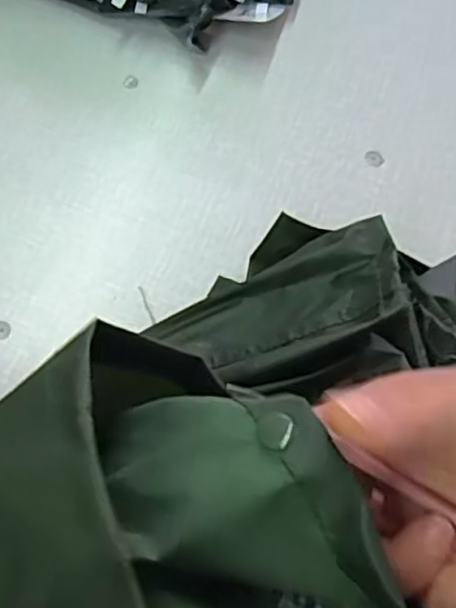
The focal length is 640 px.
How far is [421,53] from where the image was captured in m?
0.591

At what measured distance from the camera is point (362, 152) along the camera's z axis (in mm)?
544

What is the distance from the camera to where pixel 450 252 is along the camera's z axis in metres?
0.524

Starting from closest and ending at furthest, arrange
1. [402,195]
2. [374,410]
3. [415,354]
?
[374,410], [415,354], [402,195]

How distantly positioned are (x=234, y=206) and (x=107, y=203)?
0.337 feet

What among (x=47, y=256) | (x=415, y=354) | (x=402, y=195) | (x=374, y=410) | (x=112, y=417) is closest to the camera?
(x=374, y=410)

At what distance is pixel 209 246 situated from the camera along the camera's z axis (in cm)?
49.8

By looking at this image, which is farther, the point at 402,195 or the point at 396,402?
the point at 402,195

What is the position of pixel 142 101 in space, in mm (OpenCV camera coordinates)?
(-75, -179, 543)

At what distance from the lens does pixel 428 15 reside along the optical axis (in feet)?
2.000

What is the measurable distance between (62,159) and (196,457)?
0.363 m

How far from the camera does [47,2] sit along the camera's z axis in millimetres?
556

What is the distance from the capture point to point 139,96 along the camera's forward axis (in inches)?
21.46

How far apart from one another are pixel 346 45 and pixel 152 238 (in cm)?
26.6

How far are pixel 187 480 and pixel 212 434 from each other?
0.053 feet

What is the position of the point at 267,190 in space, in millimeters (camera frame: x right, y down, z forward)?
(31, -93, 523)

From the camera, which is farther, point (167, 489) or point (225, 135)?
point (225, 135)

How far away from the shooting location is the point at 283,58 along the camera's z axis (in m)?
0.564

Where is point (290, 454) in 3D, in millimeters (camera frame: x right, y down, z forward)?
(17, 43, 205)

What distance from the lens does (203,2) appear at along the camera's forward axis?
1.710ft

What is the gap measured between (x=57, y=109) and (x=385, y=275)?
325mm

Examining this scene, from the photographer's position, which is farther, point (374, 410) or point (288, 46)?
point (288, 46)

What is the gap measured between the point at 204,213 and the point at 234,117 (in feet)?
0.320
